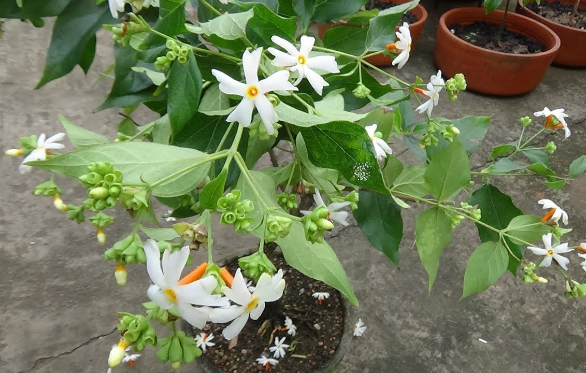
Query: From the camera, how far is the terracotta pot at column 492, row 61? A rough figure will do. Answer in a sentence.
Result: Relative to the camera, the terracotta pot at column 492, row 61 sits at a depth of 1.6 m.
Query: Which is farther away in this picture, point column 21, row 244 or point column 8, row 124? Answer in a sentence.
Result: Of point column 21, row 244 and point column 8, row 124, the more remote from the camera is point column 8, row 124.
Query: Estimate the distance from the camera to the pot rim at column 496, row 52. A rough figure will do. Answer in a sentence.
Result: From the viewpoint of this photo, the pot rim at column 496, row 52 is 1.6 m away.
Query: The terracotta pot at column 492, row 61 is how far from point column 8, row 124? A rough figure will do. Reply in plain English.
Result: Straight-line distance, point column 8, row 124 to the terracotta pot at column 492, row 61: 1.1 m.
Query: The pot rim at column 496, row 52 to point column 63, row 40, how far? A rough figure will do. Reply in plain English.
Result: Straight-line distance, the pot rim at column 496, row 52 to point column 63, row 40: 1.1 m.
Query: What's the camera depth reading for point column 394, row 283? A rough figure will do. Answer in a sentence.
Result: Measured from the camera, point column 394, row 283 is 1.3 m away.
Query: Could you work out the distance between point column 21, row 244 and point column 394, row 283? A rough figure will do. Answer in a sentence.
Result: The direct distance between point column 21, row 244 and point column 394, row 283 works out to 0.7 m.
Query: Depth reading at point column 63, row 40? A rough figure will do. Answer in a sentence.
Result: The range from the camera to point column 63, row 40 is 0.8 m.
